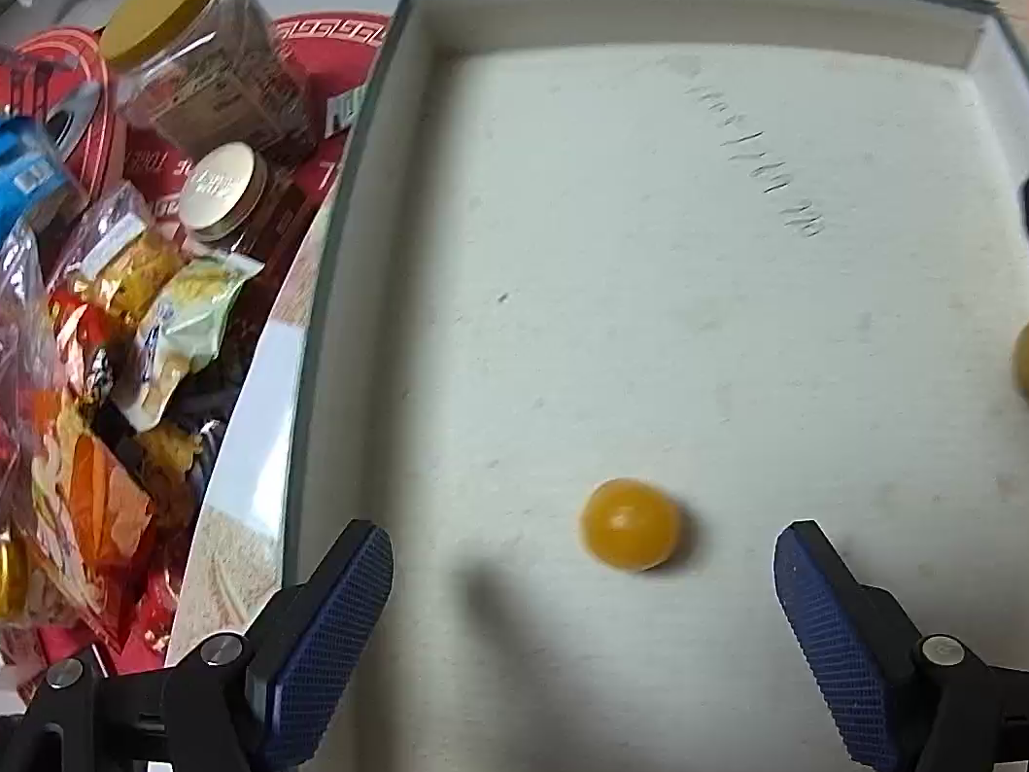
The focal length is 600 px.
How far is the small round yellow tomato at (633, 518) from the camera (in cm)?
12.8
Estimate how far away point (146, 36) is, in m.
0.268
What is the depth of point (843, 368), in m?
0.145
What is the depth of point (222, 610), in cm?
14.6
